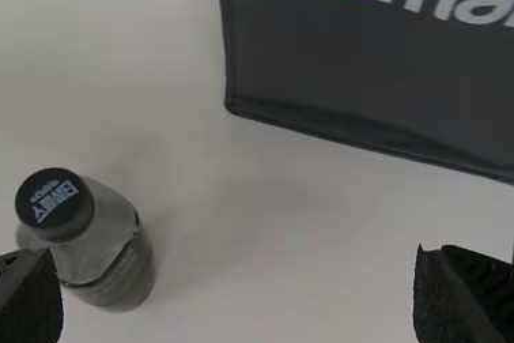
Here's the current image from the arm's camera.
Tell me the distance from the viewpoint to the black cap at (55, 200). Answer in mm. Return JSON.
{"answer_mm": 290}
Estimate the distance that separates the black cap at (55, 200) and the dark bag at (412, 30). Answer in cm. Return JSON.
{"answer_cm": 24}
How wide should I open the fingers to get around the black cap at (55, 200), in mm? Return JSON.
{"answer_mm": 41}
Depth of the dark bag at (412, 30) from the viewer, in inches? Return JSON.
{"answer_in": 13}
